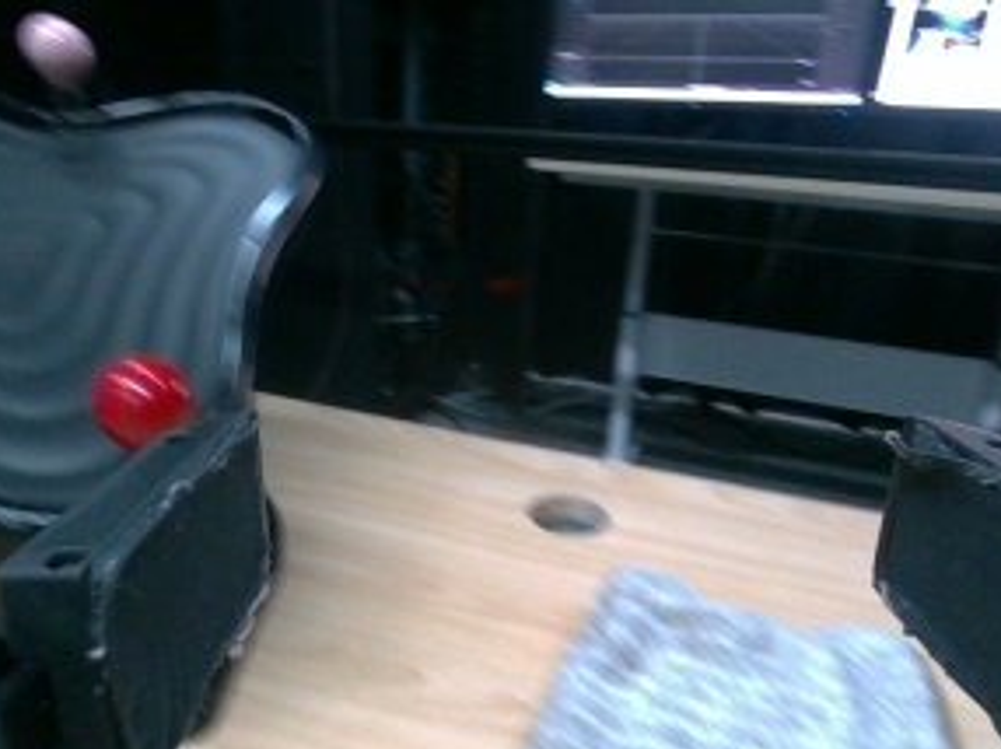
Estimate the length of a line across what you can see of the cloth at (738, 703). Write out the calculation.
Real size: about 14.8 cm
Edge pixels: (547, 703), (936, 703)
Size in pixels = 936 - 547 = 389 px
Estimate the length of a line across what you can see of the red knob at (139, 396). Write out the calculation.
Real size: about 3.0 cm
Edge pixels: (94, 422), (180, 375)
Size in pixels = sqrt((180 - 94)^2 + (422 - 375)^2) = 98 px
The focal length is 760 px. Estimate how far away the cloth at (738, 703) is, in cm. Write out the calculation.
Distance from the camera = focal length * real size / size in pixels = 760 * 14.8 / 389 = 28.9 cm
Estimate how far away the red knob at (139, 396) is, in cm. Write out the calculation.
Distance from the camera = focal length * real size / size in pixels = 760 * 3.0 / 98 = 23.3 cm
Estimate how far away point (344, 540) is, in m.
0.44
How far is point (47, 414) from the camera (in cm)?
29.2
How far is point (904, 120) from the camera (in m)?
1.38
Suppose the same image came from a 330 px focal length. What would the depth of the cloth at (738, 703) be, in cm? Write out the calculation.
Distance from the camera = focal length * real size / size in pixels = 330 * 14.8 / 389 = 12.6 cm
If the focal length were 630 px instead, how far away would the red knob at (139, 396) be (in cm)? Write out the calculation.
Distance from the camera = focal length * real size / size in pixels = 630 * 3.0 / 98 = 19.3 cm
